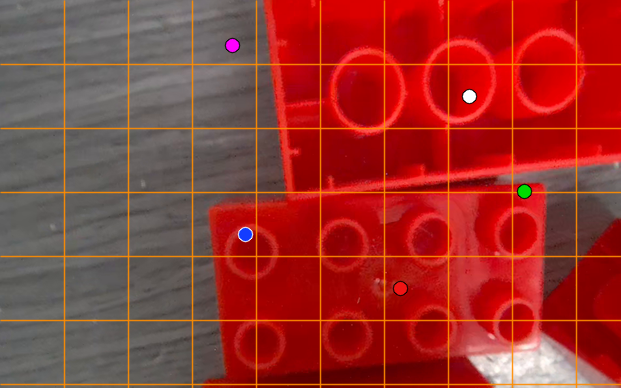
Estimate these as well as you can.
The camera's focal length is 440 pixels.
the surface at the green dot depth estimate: 8.0 cm
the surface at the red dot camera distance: 8.1 cm
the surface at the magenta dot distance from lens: 9.6 cm
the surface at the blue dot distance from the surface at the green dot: 5.1 cm
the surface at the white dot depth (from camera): 8.0 cm
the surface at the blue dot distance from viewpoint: 7.7 cm
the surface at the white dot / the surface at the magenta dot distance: 4.9 cm
